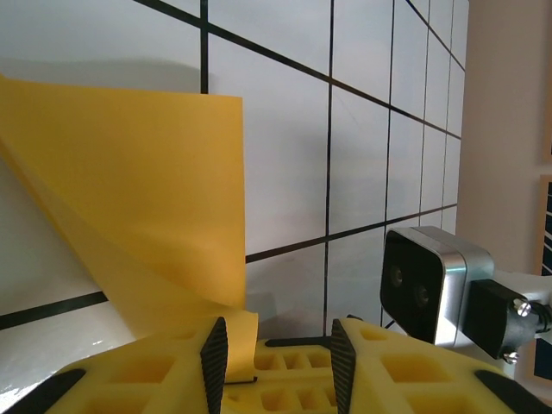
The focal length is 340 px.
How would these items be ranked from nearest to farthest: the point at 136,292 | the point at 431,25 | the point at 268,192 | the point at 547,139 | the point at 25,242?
the point at 25,242 < the point at 136,292 < the point at 268,192 < the point at 431,25 < the point at 547,139

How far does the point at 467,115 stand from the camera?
1.842 ft

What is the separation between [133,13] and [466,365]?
13.6 cm

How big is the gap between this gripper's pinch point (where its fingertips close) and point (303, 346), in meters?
0.066

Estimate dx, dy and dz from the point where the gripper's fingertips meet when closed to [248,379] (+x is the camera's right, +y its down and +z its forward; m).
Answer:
(-0.011, 0.030, 0.034)

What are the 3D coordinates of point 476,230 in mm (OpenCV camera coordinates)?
(339, 36, 568)

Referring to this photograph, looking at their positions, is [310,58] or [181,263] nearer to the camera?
[181,263]

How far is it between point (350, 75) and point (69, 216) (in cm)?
19.7

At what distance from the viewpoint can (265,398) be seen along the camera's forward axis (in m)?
0.123

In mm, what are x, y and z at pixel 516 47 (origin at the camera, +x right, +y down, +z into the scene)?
(377, -251, 526)

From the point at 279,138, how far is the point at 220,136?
47 mm

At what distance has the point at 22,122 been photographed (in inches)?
3.48

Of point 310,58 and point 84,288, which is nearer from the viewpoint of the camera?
point 84,288

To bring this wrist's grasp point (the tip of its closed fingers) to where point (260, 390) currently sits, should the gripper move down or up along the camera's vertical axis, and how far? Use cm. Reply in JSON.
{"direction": "down", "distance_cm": 3.2}

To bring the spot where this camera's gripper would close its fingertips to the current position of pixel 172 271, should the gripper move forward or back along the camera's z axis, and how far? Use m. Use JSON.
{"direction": "forward", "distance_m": 0.031}

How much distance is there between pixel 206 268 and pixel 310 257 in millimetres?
86

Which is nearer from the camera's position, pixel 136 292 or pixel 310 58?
pixel 136 292

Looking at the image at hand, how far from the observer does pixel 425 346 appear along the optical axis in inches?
2.85

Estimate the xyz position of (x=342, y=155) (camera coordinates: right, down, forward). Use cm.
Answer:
(4.6, -3.6, 23.1)

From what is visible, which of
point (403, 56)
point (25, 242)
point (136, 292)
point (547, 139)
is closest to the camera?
point (25, 242)

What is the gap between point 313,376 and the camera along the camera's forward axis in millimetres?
133

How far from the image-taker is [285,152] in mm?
181

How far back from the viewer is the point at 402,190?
0.327 m

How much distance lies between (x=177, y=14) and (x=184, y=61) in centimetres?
1.7

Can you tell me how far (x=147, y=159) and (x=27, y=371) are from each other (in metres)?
0.071

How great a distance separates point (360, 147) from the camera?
0.823 ft

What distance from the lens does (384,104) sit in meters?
0.280
